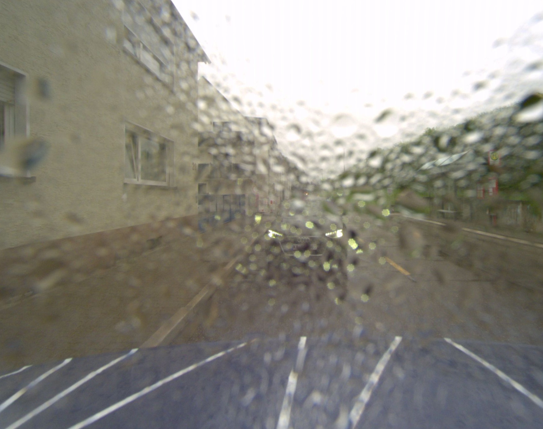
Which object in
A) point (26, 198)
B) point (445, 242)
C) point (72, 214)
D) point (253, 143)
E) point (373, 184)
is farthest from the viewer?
point (373, 184)

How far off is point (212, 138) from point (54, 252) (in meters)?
21.9

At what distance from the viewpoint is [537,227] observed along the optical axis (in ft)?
26.6

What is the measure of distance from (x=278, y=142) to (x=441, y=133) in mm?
24739

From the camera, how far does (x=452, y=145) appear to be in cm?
1605

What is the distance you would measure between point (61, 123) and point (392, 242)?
8889 millimetres

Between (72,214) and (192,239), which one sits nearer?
(72,214)

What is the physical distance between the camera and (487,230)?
1007cm

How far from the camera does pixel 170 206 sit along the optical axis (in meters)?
8.52

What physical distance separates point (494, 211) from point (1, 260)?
13.2 meters

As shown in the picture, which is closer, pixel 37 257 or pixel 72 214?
pixel 37 257

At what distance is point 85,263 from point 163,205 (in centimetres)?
298

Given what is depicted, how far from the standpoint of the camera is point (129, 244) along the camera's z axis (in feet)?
21.6

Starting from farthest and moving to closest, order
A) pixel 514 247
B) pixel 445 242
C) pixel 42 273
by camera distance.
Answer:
pixel 445 242
pixel 514 247
pixel 42 273

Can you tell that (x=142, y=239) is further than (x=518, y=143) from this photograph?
No

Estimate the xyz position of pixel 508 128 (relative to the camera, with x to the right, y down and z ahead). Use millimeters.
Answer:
(10470, -3774, 11004)

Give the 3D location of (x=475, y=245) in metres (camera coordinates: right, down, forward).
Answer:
(6.41, 0.96, 8.17)

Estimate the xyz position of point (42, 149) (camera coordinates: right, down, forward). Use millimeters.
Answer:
(-3256, -961, 4432)

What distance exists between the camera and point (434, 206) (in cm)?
1635

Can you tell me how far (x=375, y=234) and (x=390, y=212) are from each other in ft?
32.2

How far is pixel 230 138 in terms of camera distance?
2512 centimetres

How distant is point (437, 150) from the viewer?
1758cm

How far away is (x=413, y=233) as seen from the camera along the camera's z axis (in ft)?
36.3
